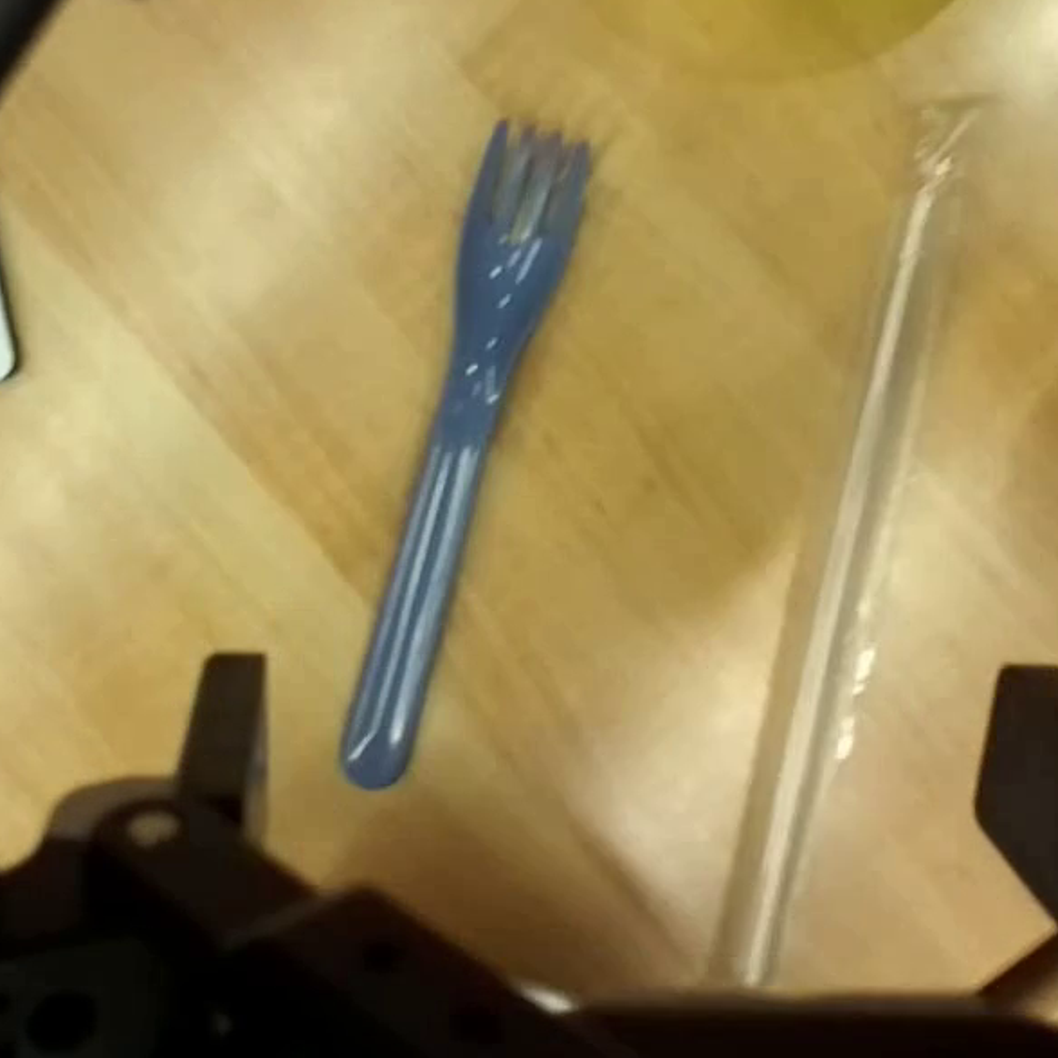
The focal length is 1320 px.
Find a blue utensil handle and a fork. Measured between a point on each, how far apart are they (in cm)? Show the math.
Blue utensil handle: pixel (419, 597), depth ~ 33.8 cm
Fork: pixel (523, 218), depth ~ 32.9 cm
Gap across the image ~ 9.8 cm
Depth gap = 33.8 - 32.9 = 0.9 cm
Straight-line distance = sqrt(gap across the image**2 + depth gap**2) = sqrt(9.8**2 + 0.9**2) = 9.8 cm
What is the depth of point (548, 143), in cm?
32.9
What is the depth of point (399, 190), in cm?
33.7
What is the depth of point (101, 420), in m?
0.347
